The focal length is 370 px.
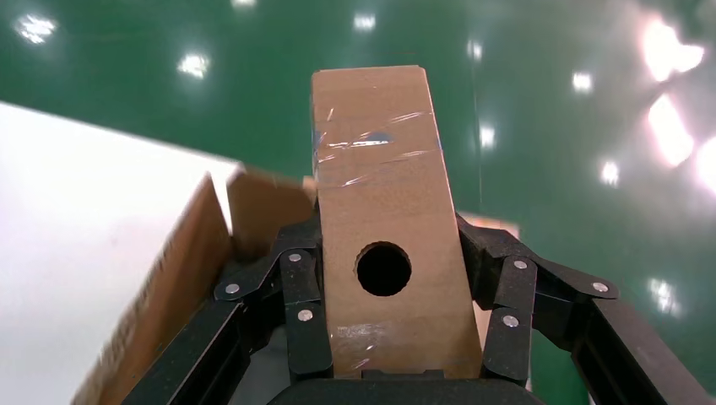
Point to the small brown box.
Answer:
[384, 212]

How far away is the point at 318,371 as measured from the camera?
7.7 cm

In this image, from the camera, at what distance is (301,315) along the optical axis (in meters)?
0.091

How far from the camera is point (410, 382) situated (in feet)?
0.233
